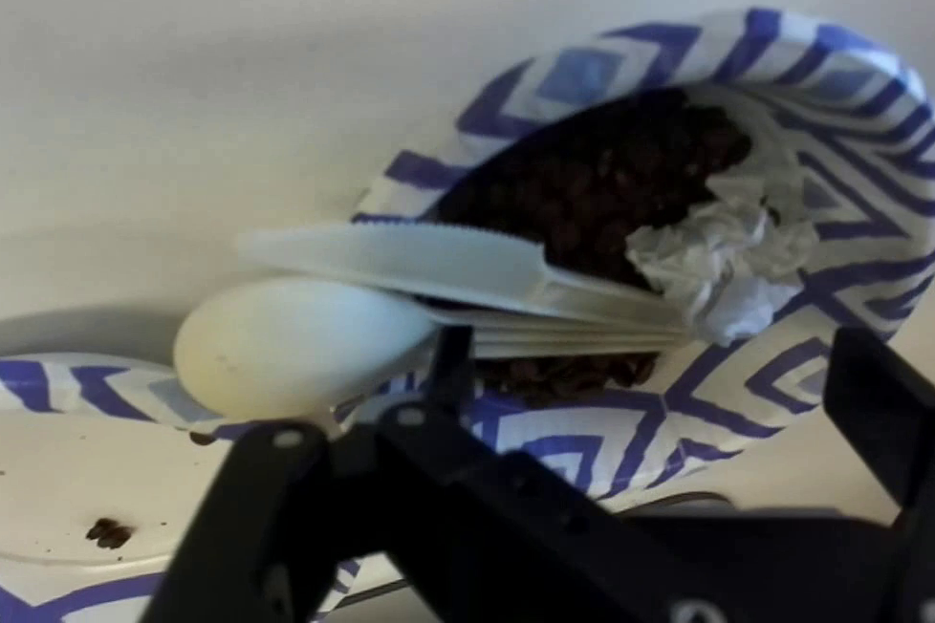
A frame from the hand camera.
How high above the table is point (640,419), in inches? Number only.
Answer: 1.2
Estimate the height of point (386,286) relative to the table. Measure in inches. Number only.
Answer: 1.4
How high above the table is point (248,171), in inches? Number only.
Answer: 0.0
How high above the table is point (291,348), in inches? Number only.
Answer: 1.5
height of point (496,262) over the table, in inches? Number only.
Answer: 1.4
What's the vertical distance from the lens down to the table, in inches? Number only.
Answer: 5.3
